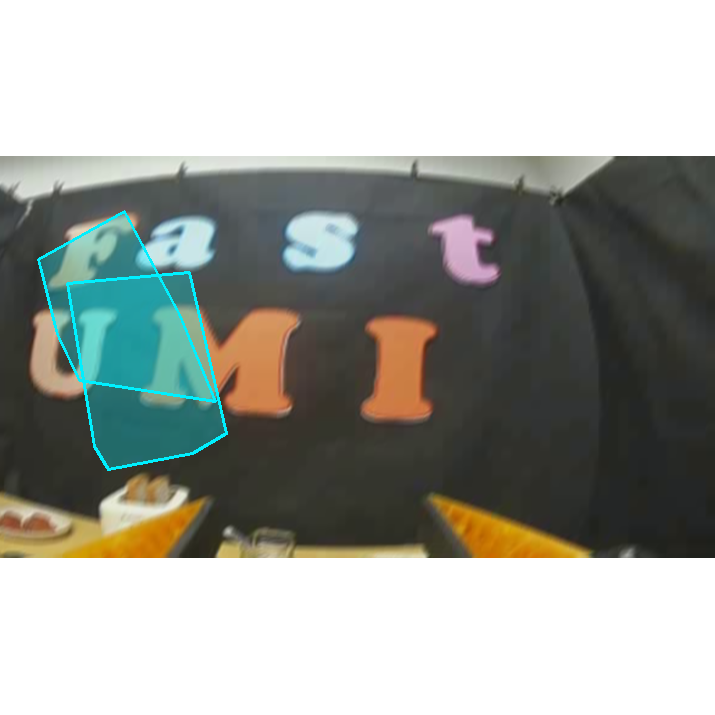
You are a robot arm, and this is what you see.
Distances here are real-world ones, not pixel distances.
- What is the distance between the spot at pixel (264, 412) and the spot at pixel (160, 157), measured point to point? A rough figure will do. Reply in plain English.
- About 140 cm, straight-line.
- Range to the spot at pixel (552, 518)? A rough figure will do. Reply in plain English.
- Depth: 87 cm.
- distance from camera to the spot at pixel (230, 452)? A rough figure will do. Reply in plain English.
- The camera is 83 cm from the spot at pixel (230, 452).
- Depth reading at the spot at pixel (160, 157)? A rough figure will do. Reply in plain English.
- The camera is 137 cm from the spot at pixel (160, 157).
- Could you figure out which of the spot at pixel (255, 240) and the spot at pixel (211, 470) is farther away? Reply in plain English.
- Looks like the spot at pixel (255, 240).
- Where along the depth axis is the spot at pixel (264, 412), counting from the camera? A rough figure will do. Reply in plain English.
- About 86 cm.
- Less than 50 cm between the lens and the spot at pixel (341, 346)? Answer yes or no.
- no
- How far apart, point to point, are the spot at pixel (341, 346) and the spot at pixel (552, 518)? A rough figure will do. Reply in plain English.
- About 75 cm apart.
